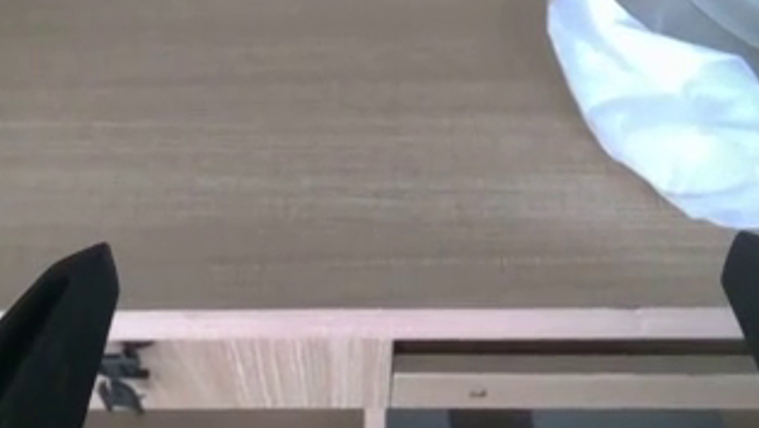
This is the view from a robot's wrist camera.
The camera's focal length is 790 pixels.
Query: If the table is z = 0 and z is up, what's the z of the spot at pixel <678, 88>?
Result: 63 millimetres
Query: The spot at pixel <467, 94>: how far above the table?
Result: 0 millimetres
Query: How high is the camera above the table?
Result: 331 millimetres
